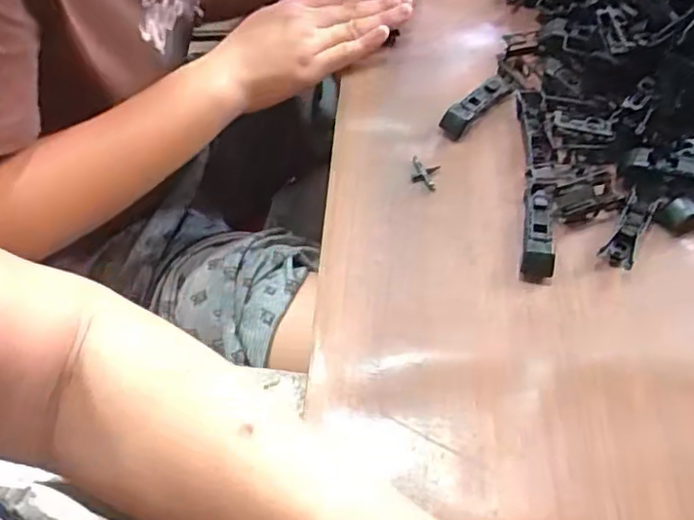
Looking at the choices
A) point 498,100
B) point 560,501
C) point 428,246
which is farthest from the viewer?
point 498,100

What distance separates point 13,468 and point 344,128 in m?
0.31

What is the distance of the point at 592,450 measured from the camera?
12.45 inches

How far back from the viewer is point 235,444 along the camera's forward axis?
0.797 feet

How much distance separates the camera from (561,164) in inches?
16.38

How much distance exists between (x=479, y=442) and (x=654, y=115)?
244mm

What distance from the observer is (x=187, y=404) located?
0.25 m

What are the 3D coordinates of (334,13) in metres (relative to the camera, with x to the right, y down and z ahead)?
(-0.010, -0.195, 0.499)

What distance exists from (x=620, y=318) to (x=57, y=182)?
0.41m

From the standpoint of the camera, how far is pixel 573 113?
17.13 inches

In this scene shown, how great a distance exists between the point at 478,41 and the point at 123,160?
0.986 ft

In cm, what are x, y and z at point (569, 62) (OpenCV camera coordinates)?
(16.2, -14.4, 46.0)

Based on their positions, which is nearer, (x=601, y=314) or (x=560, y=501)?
(x=560, y=501)

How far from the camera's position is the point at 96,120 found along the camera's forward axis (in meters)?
0.46

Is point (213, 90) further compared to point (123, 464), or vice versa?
point (213, 90)

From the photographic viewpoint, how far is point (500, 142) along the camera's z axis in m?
0.44

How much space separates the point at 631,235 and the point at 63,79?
38.6cm

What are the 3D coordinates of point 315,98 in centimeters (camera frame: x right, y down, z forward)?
(-3.6, -18.3, 71.8)

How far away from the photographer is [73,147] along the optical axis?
0.47 metres

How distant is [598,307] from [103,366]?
270 mm

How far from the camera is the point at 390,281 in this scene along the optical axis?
38.0cm

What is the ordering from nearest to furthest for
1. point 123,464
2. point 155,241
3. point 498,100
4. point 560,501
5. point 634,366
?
1. point 123,464
2. point 560,501
3. point 634,366
4. point 498,100
5. point 155,241
